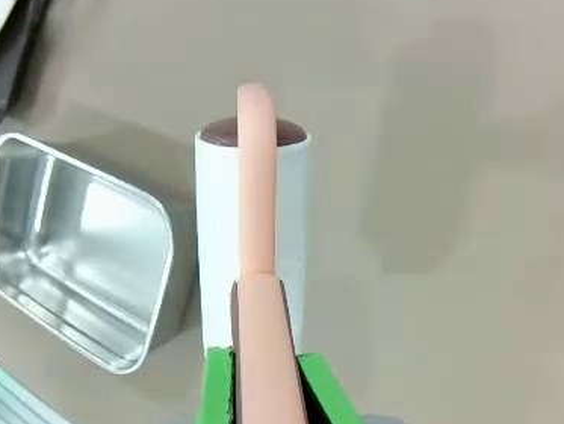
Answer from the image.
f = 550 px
How far is point [105, 418] from me, looking through this camera, in centimeters? Answer: 43.1 cm
How far is point [265, 44] from me, looking through this camera, in centimeters? Answer: 34.6 cm
How far is point [390, 297] from me, looking through this camera, in centimeters? Answer: 32.9 cm
How far is point [278, 156] from me, looking through this camera, in centimeters? Answer: 19.4 cm
How far is point [154, 253] from me, looking through this camera, in centimeters? Answer: 39.2 cm
